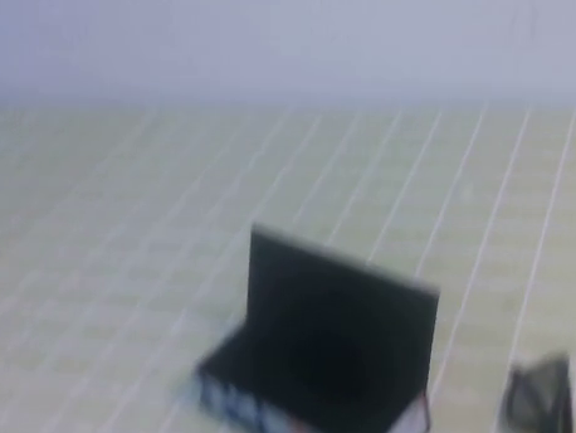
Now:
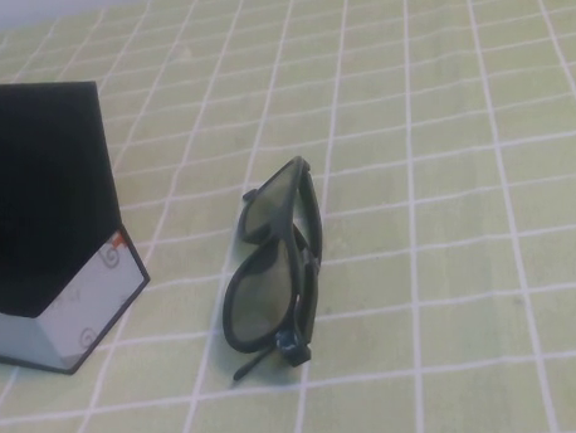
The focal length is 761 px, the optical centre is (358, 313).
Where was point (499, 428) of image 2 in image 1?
out of view
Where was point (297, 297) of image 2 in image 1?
out of view
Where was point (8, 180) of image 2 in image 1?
[351, 346]
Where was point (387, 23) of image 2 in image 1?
out of view
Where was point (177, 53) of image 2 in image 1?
[458, 187]
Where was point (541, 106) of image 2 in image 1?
out of view
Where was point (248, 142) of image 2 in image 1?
[515, 309]
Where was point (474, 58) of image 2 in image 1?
out of view
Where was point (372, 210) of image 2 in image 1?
out of view
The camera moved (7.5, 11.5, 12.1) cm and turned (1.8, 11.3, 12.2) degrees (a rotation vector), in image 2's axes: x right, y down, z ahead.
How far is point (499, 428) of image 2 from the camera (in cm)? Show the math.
Match in image 1: out of view, so can't triangulate
Depth by eye ≈ 29.0 cm
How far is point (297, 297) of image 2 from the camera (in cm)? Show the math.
Match in image 1: out of view, so can't triangulate
Depth by eye ≈ 34.2 cm
